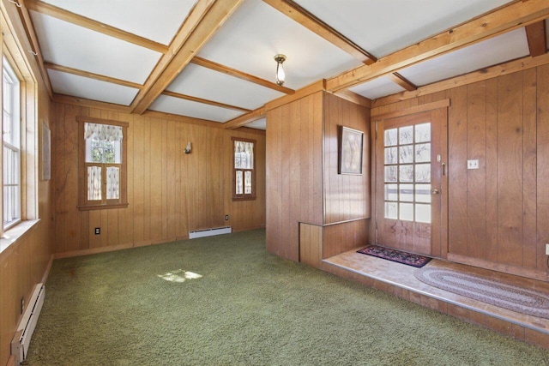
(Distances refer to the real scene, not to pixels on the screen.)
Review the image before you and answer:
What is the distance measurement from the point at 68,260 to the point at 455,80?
227 inches

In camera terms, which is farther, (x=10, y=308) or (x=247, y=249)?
(x=247, y=249)

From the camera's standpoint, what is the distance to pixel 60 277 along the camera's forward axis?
297 centimetres

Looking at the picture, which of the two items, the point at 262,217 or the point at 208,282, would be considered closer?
the point at 208,282

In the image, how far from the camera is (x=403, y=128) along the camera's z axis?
3.65 m

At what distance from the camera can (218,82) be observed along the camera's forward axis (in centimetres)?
330

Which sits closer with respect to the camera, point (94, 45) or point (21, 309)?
point (21, 309)

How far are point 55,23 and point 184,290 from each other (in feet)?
8.65

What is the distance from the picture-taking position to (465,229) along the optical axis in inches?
121

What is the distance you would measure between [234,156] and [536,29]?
15.8 feet

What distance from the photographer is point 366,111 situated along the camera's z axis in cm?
393

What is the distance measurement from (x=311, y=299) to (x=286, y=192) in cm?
167

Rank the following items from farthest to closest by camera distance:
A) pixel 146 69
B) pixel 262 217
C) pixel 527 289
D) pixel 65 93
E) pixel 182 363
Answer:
pixel 262 217 → pixel 65 93 → pixel 146 69 → pixel 527 289 → pixel 182 363

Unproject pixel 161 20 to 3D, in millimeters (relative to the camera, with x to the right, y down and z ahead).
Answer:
(-910, -1314, 2033)

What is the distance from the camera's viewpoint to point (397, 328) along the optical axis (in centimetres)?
195

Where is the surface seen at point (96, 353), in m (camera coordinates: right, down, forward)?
(-1.18, 1.14, 1.68)

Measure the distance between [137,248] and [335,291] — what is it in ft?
11.3

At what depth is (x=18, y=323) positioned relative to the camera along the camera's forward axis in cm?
173

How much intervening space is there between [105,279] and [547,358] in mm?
3927

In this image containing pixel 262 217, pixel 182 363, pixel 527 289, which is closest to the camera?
pixel 182 363

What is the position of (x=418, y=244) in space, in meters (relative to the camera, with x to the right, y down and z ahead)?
(1.98, 0.85, 3.48)

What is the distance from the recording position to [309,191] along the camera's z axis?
341 cm

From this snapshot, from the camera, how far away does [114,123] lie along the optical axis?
4.21 meters
